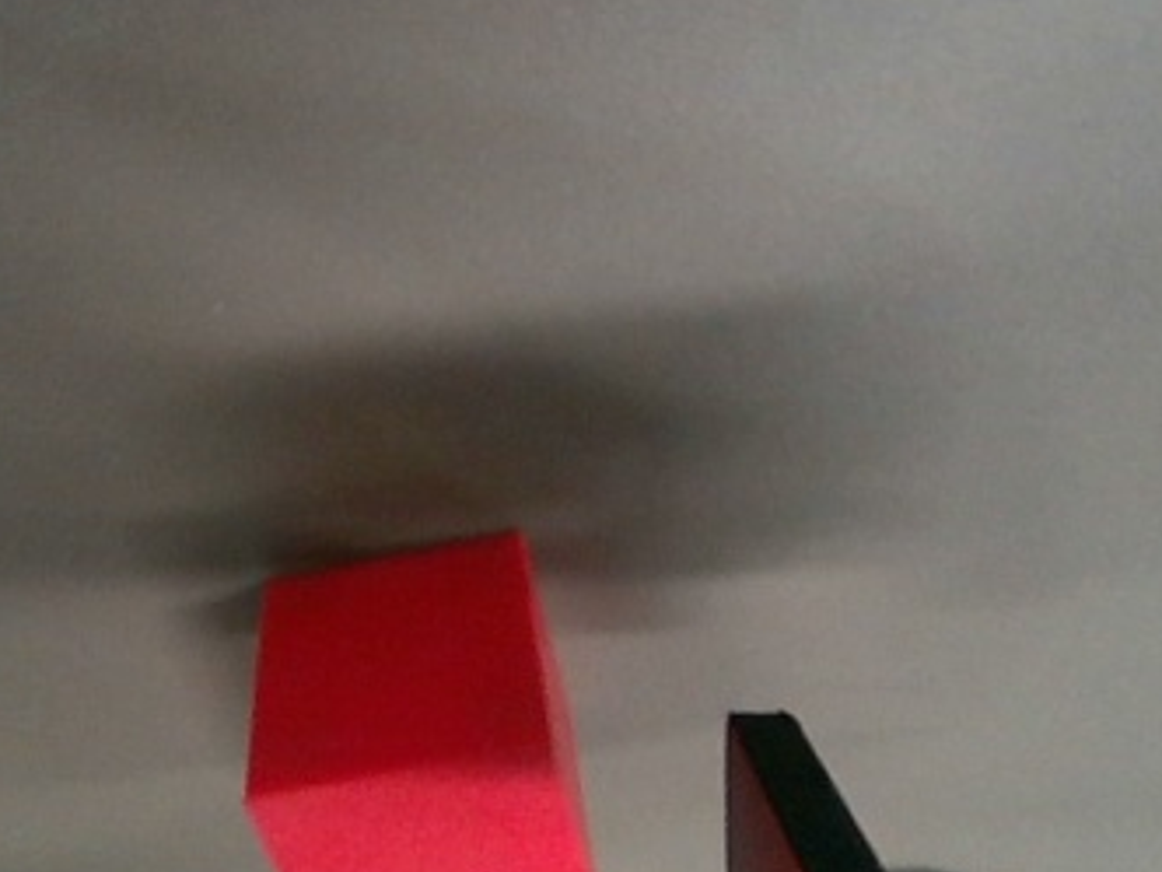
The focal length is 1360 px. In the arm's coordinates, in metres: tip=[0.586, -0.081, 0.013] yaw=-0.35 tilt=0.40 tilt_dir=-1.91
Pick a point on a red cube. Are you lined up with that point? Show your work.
Red cube: pixel (414, 789)
Spot straight below the gripper: (328, 736)
Gap right in the image ≈ 0.009 m
Gap up in the image ≈ 0.007 m, ignoring height (the point only appears below the landing spot because of the viewpoint)
Image right, in the arm's axes = (cos(yaw), sin(yaw)) = (cos(-0.35), sin(-0.35)) = (0.939, -0.343)
Image up, in the arm's axes = (-sin(yaw), cos(yaw)) = (0.343, 0.939)
Move = gap right × image right + gap up × image up = 0.009 × (0.939, -0.343) + 0.007 × (0.343, 0.939) = (0.011, 0.003) m
Target = tip + move = (0.586, -0.081) + (0.011, 0.003) = (0.597, -0.078) m
Length of the move = √(0.011² + 0.003²) = 0.011 m
Lined up (within 0.02 m)? 0.011 < 0.02, so yes
